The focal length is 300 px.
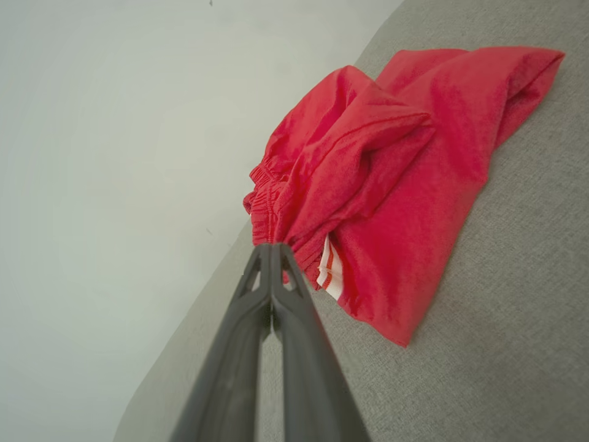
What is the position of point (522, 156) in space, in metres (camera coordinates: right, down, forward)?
(0.122, -0.035, 0.162)

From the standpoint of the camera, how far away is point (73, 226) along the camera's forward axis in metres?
0.565

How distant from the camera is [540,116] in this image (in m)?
0.162

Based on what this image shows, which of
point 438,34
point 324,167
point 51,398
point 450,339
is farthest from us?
point 51,398

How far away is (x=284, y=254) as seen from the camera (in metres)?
0.101

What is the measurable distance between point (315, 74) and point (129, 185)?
0.404 m

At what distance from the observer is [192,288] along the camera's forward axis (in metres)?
0.697

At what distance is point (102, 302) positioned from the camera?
661 mm

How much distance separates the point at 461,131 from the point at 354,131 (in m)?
0.060

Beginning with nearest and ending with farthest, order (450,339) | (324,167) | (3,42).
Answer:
(450,339)
(324,167)
(3,42)

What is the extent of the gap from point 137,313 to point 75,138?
1.364 ft

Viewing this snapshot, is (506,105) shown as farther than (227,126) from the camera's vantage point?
No

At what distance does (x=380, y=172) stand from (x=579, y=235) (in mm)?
97

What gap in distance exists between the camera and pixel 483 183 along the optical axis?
170 mm

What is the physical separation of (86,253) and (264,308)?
26.33 inches

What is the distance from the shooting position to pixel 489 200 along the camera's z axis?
16.8 cm

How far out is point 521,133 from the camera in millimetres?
167

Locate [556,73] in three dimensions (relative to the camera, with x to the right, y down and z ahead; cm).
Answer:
(14.4, -8.1, 16.4)

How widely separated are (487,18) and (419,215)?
17.4 centimetres

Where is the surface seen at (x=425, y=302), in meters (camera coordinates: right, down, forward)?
(0.071, 0.045, 0.166)

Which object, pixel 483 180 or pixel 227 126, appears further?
pixel 227 126

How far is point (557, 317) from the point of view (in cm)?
12.5

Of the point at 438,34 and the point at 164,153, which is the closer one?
the point at 438,34
